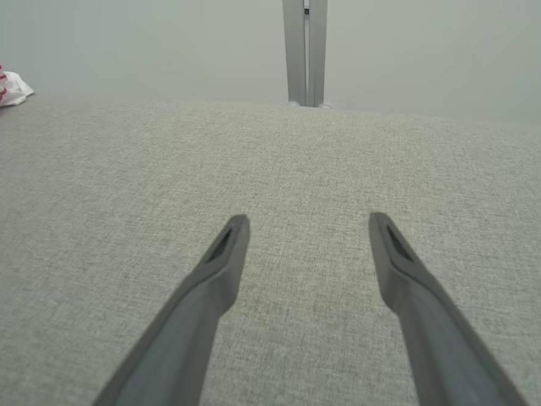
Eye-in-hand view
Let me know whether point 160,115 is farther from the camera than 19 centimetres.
Yep
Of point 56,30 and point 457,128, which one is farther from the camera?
Point 56,30
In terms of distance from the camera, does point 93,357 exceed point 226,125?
Nope
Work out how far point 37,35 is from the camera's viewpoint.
Around 69.7 centimetres
